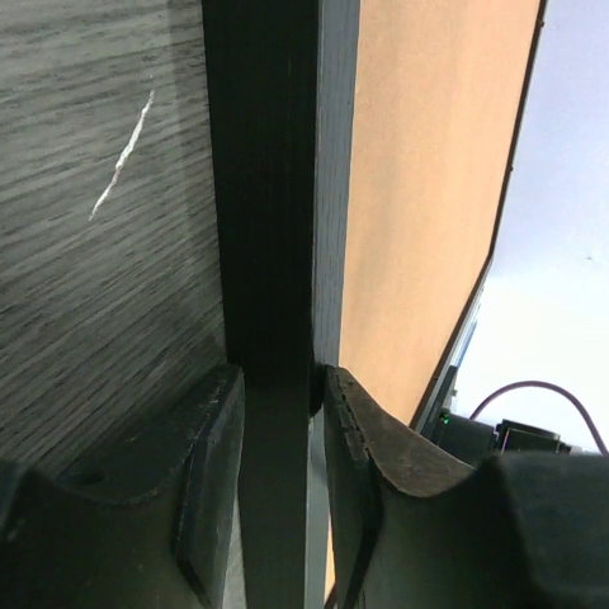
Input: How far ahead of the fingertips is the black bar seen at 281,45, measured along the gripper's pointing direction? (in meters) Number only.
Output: 0.023
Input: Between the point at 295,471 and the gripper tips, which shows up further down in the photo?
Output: the point at 295,471
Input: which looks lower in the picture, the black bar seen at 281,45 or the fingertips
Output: the fingertips
